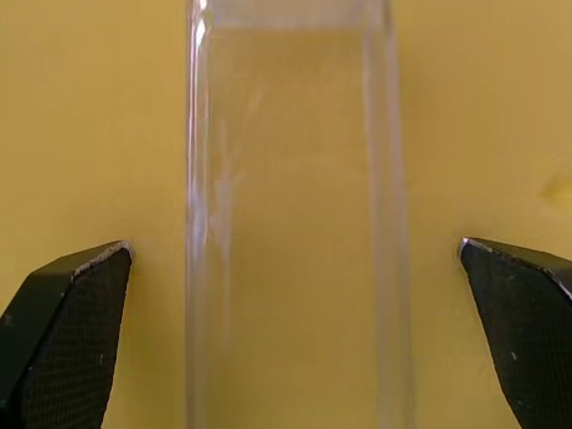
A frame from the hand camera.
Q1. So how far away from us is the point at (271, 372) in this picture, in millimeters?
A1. 95 mm

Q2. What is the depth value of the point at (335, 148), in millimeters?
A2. 100 mm

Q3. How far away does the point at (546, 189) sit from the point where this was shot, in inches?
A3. 4.1 in

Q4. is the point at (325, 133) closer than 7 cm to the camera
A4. no

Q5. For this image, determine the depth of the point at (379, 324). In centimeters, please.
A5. 9.7 cm

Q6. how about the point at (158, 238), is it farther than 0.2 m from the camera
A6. no

